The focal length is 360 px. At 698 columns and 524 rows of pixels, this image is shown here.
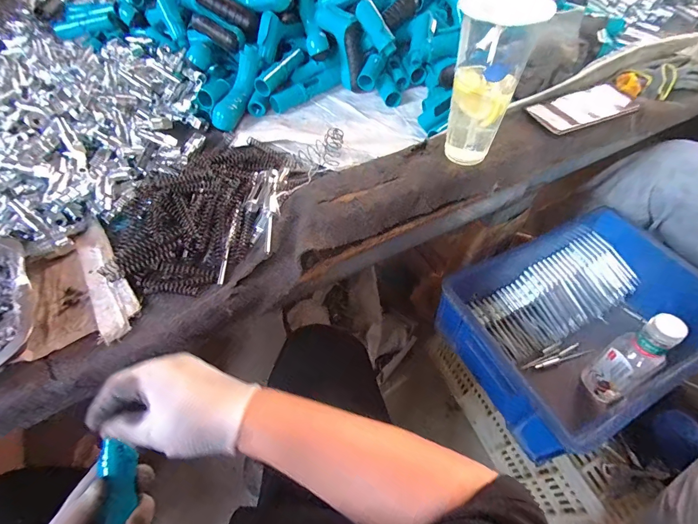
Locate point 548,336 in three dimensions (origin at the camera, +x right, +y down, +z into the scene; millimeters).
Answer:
(396, 148, 712)

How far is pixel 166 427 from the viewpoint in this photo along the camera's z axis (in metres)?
0.272

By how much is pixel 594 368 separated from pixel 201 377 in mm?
664

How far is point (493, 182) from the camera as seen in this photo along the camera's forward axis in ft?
1.624

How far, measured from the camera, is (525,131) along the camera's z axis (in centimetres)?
52.7

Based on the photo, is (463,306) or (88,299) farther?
(463,306)

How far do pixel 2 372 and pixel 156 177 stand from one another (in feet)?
0.915

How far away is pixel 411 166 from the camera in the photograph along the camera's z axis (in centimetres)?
48.2

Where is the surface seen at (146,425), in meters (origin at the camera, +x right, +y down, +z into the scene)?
(-0.157, 0.126, 0.279)

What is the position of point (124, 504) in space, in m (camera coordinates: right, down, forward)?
(-0.202, 0.219, 0.324)

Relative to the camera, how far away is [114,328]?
0.393 m

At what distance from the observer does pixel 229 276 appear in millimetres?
424

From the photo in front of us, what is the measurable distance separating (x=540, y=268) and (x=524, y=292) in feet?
0.200

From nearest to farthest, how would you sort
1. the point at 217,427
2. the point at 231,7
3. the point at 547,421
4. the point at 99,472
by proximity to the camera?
the point at 217,427 → the point at 99,472 → the point at 547,421 → the point at 231,7

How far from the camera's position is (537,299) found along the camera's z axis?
72.4 centimetres

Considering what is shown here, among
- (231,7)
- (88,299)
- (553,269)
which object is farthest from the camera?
(553,269)

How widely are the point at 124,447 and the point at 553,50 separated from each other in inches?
31.36

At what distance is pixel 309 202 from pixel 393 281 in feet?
1.920

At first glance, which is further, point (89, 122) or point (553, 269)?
point (553, 269)

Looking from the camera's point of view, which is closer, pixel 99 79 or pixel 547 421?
pixel 547 421

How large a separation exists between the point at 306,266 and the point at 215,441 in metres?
0.225

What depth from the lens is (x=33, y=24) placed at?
0.747 m

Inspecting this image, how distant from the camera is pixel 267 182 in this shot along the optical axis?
482 millimetres
